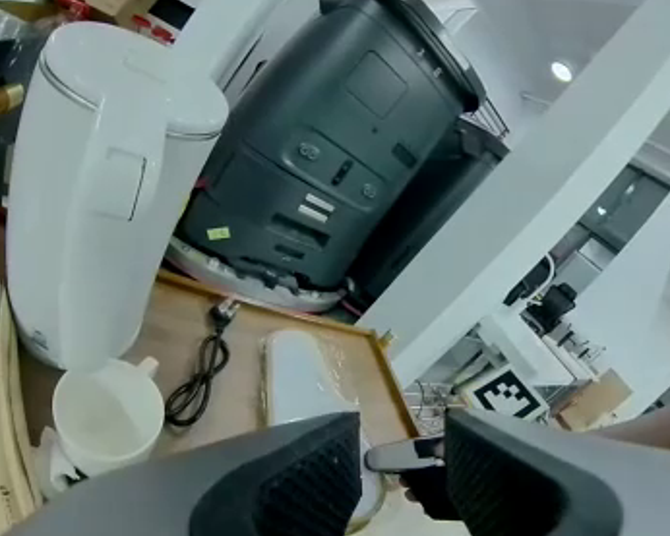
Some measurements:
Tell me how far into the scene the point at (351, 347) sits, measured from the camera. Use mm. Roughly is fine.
~521mm
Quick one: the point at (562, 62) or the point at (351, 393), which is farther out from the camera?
the point at (562, 62)
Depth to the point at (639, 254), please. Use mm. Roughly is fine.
~3421mm
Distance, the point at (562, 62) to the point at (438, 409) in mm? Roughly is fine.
~6331mm
